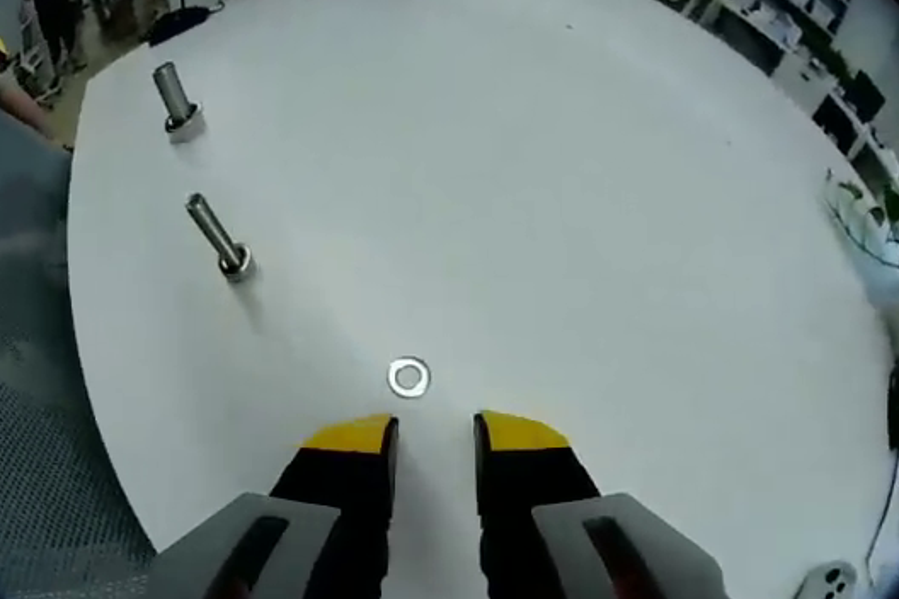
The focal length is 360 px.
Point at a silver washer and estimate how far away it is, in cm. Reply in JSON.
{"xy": [400, 363], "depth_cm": 16.4}
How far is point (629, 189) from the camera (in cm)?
22.7
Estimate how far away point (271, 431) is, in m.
0.144
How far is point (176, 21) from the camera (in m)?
0.386
